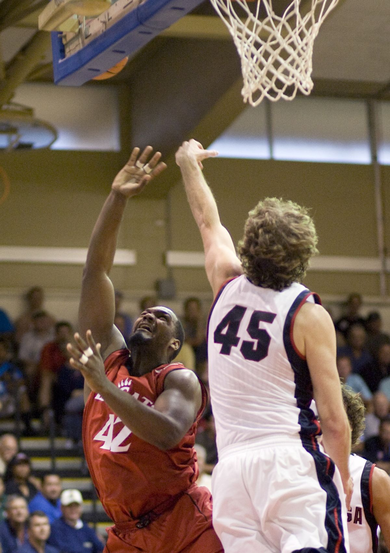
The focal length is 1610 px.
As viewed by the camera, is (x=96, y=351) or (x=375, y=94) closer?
(x=96, y=351)

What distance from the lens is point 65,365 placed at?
76.5ft

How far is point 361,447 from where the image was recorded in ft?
71.3

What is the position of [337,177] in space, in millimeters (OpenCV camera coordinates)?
(2615, -1809, 29550)

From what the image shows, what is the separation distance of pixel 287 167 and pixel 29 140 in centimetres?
1076

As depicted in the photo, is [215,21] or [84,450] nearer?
[84,450]

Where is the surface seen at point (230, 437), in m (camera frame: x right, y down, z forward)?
(0.14, 0.62, 6.15)

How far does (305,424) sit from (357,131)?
24138mm

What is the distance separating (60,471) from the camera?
894 inches

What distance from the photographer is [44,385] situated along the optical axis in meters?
23.3

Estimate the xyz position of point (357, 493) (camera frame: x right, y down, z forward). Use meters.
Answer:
(0.74, 0.99, 7.40)

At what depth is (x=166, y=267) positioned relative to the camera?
2780cm

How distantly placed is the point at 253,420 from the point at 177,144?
57.0 ft

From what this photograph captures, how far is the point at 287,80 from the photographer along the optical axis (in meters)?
9.19

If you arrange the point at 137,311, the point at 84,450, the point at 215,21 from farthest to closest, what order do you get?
the point at 137,311 → the point at 215,21 → the point at 84,450

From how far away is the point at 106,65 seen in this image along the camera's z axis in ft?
30.2

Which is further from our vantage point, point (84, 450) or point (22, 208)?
point (22, 208)

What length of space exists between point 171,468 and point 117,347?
98 cm

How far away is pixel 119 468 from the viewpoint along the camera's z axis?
7.13 m

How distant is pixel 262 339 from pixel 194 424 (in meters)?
1.38

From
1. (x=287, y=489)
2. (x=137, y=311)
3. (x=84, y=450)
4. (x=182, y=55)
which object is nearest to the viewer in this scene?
(x=287, y=489)

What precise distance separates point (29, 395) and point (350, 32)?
7172mm

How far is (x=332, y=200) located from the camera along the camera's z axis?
29.4m
